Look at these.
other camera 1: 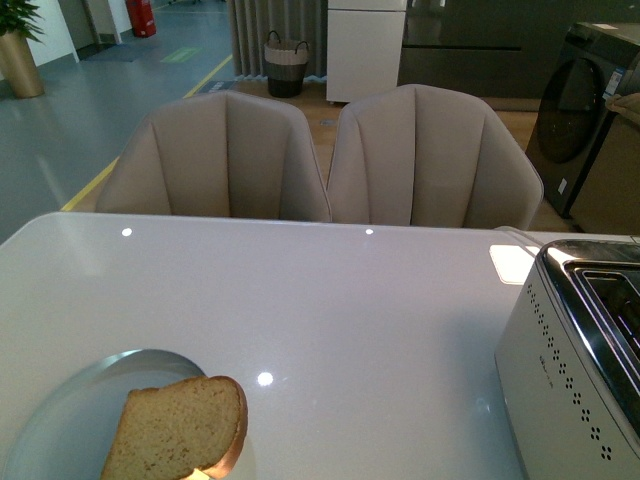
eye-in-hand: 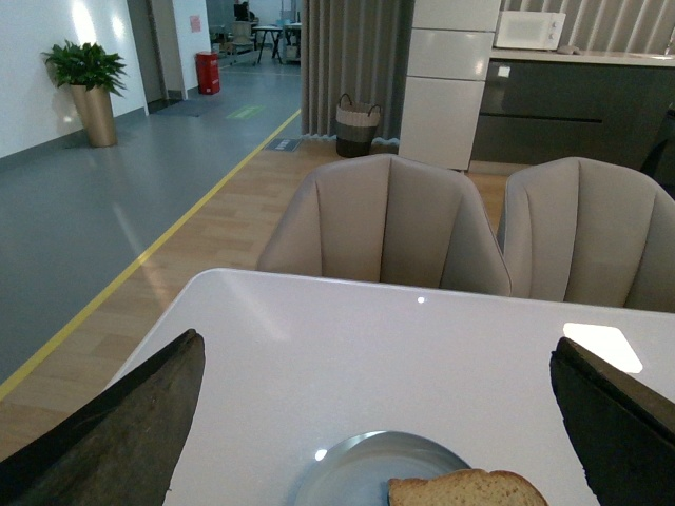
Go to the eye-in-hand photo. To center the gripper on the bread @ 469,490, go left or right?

right

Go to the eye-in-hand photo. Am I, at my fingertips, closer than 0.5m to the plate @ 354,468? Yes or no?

yes

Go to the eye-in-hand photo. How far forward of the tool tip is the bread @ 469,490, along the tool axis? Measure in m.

0.148m

